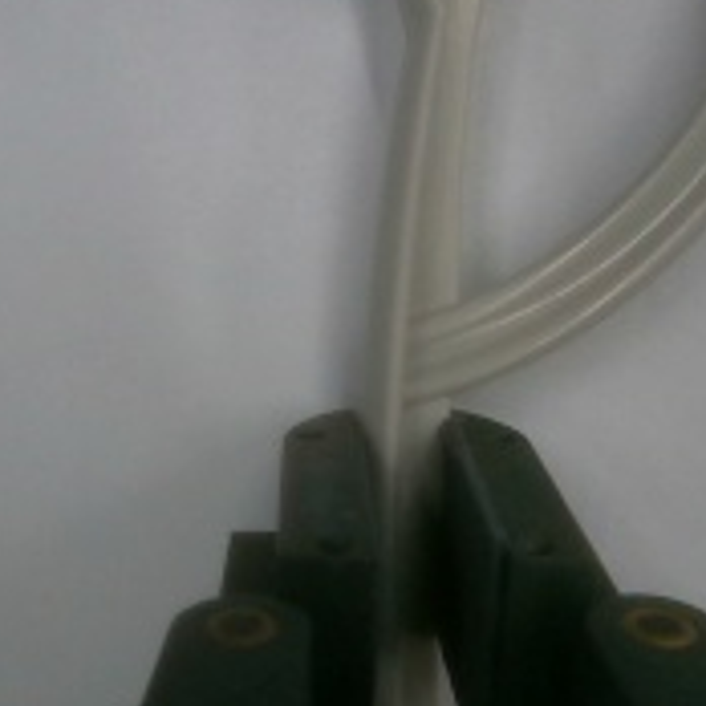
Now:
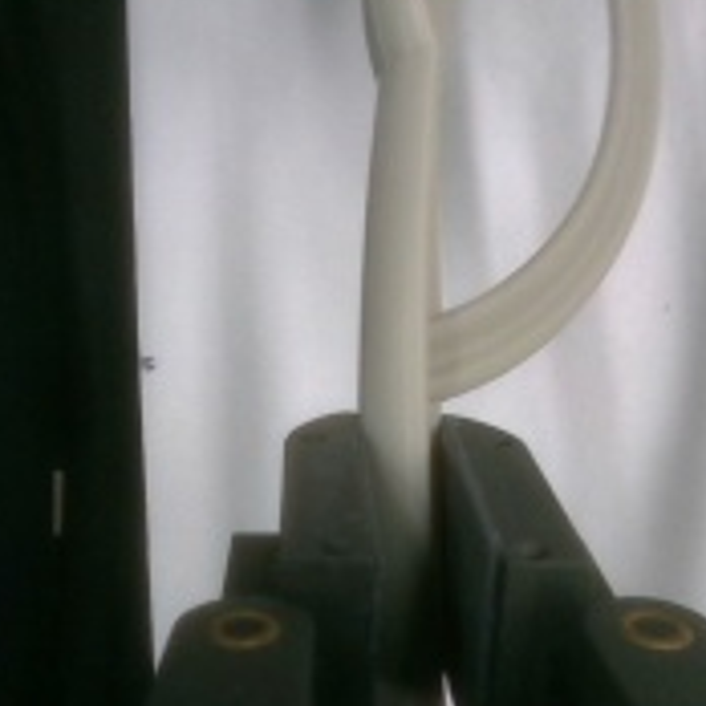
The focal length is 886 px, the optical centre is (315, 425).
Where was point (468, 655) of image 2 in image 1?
on the gripper
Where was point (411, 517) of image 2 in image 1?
moved
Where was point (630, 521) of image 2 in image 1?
hidden
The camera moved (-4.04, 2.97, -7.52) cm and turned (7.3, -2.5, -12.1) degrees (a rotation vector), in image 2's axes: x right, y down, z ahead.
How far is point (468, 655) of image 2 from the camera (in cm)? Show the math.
In image 1: it moves with the camera, so can't triangulate
Depth by eye ≈ 7.8 cm
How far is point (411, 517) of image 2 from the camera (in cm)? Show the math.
In image 1: it moved, so can't triangulate
Depth by eye ≈ 9.0 cm
